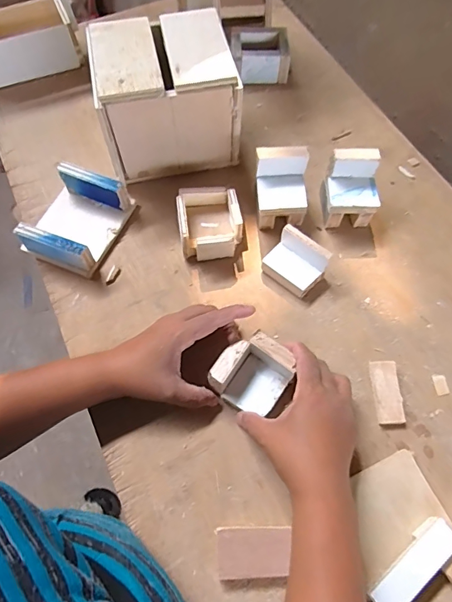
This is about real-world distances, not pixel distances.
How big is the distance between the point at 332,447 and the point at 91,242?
364 mm

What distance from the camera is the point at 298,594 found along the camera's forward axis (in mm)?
294

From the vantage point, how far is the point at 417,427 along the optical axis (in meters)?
0.427

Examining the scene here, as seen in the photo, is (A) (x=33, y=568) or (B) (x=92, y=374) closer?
(A) (x=33, y=568)

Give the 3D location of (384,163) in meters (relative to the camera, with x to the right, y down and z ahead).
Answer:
(0.214, -0.185, 0.564)

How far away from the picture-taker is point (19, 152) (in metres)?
0.579

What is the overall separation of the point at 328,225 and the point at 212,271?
0.522 ft

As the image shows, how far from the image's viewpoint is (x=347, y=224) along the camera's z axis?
1.732 feet

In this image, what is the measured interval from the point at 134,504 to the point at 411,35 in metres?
0.809

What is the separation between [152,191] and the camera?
562 mm

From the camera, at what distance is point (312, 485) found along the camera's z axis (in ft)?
1.076

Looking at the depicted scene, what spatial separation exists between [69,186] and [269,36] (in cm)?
37.6

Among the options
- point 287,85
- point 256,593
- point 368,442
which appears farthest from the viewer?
point 287,85

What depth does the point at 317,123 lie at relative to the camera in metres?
0.605

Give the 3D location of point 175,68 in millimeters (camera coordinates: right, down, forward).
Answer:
(-54, -250, 451)

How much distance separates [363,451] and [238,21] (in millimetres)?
611

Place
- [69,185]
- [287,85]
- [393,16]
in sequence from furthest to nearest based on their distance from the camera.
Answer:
[393,16]
[287,85]
[69,185]

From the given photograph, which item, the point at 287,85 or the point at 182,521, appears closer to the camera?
the point at 182,521

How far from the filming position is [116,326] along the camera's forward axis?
47.6 centimetres

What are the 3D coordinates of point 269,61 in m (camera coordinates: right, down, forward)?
(0.064, -0.349, 0.610)

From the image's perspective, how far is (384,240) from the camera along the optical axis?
20.55 inches

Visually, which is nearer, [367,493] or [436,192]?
[367,493]

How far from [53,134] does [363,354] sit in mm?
505
